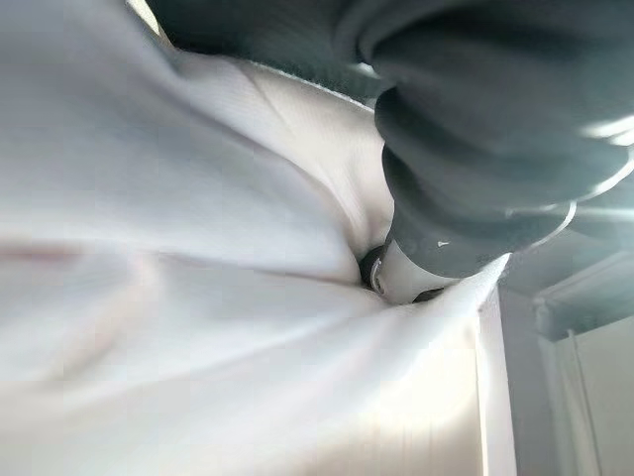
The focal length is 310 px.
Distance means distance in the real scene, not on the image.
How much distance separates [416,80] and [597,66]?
0.030 m

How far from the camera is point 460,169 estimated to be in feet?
0.242

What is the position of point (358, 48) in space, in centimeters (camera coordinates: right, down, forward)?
(0.8, -5.0, 7.6)

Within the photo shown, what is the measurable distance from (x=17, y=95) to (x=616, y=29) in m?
0.159

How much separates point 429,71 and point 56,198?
4.55 inches

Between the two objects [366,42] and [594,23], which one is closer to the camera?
[594,23]

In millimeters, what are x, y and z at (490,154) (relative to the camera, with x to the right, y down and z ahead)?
(36, -22, 68)

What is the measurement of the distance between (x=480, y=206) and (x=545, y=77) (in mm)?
36

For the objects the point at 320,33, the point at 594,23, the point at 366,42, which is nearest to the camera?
the point at 594,23

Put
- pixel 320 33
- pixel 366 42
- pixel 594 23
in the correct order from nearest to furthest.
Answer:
1. pixel 594 23
2. pixel 366 42
3. pixel 320 33

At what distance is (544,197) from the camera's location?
0.072 m

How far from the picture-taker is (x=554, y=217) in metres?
0.088

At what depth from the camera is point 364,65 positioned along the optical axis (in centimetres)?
10.4

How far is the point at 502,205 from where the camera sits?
3.10 inches

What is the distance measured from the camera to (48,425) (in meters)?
0.109

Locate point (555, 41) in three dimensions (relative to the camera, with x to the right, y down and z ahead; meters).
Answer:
(0.036, -0.033, 0.048)

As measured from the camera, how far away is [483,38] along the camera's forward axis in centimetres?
5.3

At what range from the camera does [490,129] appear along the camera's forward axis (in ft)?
0.209

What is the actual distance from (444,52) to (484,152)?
23mm

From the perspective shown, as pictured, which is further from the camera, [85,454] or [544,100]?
[85,454]

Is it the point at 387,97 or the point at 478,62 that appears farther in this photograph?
the point at 387,97

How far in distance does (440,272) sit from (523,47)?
0.069 m

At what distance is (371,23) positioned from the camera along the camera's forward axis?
6.5 cm
